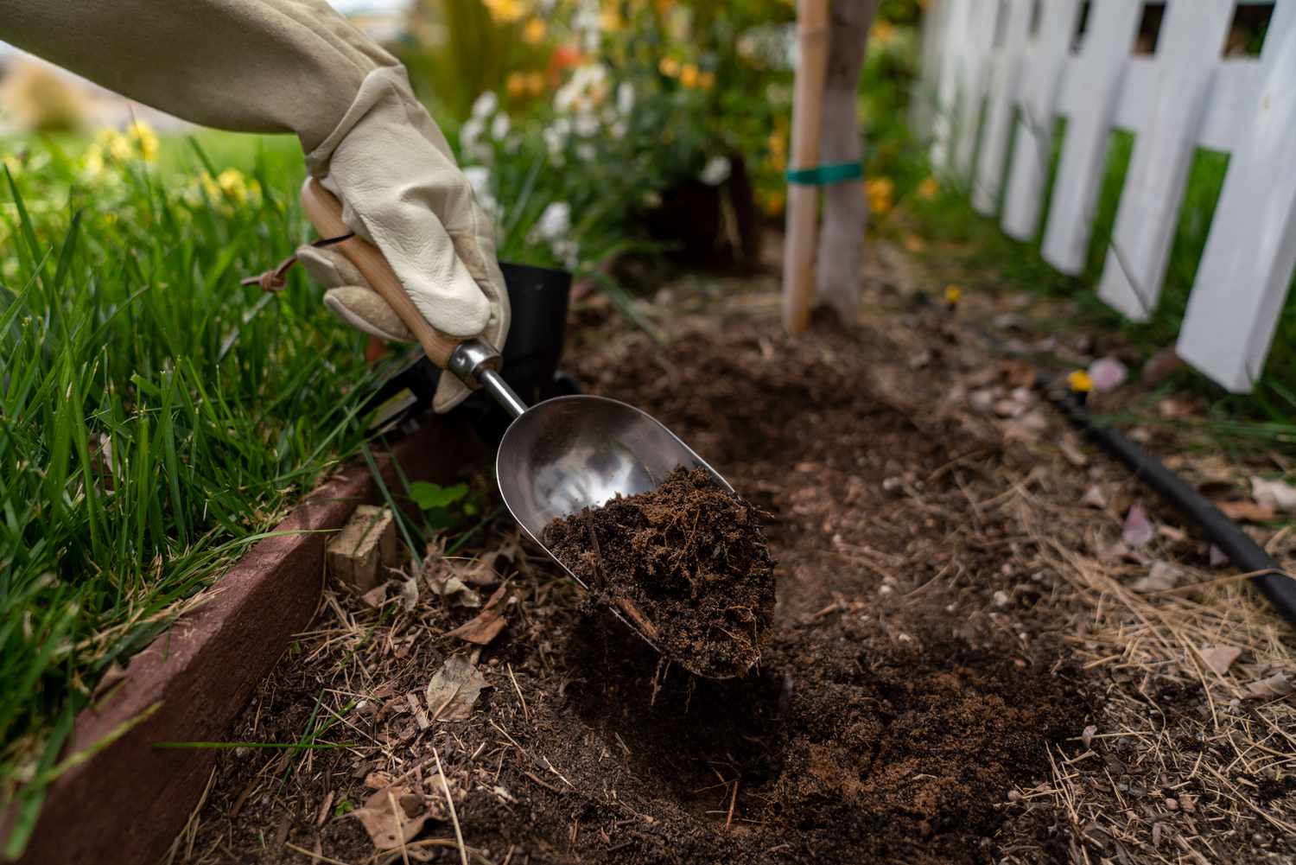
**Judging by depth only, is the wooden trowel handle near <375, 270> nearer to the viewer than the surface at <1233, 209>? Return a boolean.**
true

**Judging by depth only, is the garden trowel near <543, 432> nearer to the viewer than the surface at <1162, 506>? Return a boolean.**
true

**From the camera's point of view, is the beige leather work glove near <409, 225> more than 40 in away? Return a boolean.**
false

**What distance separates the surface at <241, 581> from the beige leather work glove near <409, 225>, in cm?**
around 17.3 cm

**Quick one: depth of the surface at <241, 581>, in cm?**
around 38.0 cm

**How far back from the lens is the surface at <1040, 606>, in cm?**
around 47.1 cm

